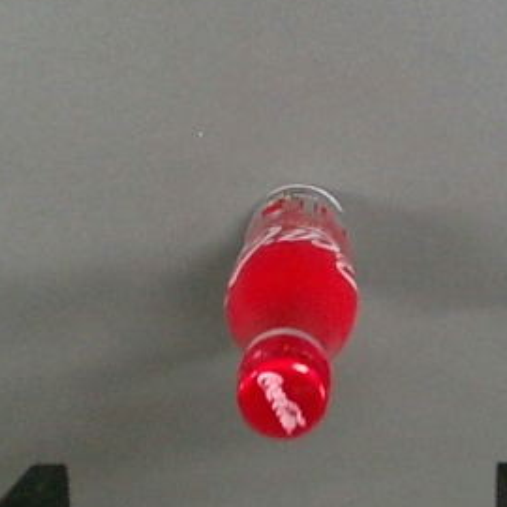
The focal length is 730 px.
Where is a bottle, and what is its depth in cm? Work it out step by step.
Pixel: (293, 284)
Edges: (227, 291), (349, 330)
Span in pixels = √((349 − 227)² + (330 − 291)²) = 128 px
Actual span ≈ 4.6 cm
Distance = focal length × actual span / span in pixels = 730 × 4.6 / 128 = 26.2 cm
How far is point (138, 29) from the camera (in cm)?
35.7
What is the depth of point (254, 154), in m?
0.375
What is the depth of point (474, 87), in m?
0.370
